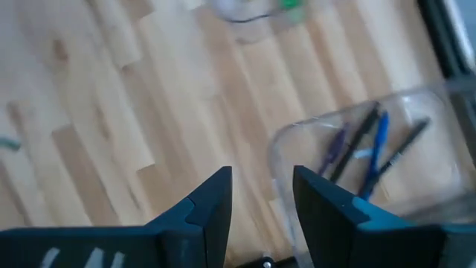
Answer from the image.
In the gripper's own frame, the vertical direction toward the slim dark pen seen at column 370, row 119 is down.
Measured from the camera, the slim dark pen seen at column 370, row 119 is 33 cm away.
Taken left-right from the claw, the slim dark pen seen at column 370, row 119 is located 16 cm to the right.
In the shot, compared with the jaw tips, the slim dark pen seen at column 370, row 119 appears higher.
